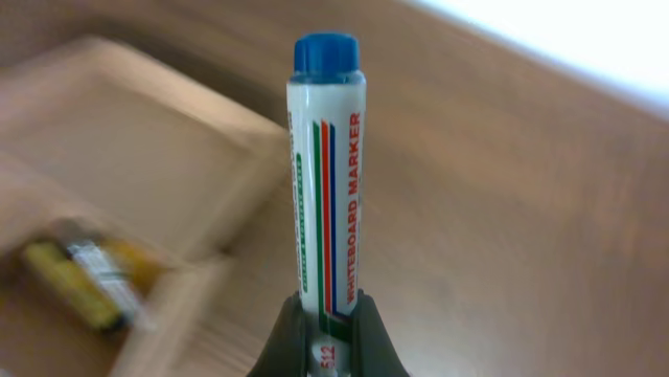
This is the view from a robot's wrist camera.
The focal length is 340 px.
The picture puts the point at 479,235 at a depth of 0.335 metres.
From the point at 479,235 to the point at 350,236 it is 0.300 metres.
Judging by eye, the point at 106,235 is 0.353 metres from the camera.
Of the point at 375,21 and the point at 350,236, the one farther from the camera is the point at 375,21.
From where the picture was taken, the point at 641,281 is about 0.324 metres away.
